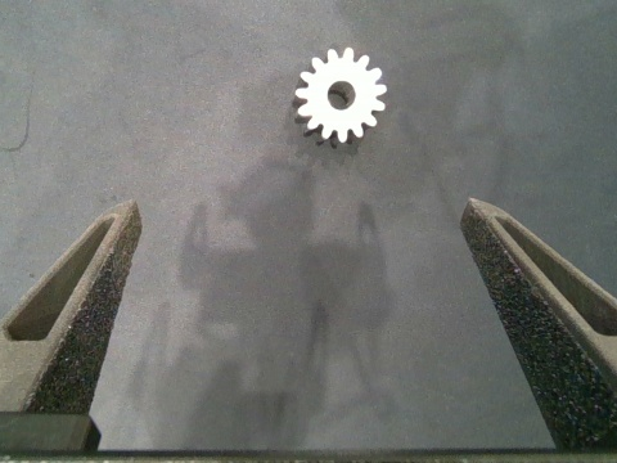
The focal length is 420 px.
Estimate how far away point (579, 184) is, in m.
0.264
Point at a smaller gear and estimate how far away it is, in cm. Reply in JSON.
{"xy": [341, 94], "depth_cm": 24.9}
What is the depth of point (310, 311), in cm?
27.7
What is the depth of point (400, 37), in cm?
25.3
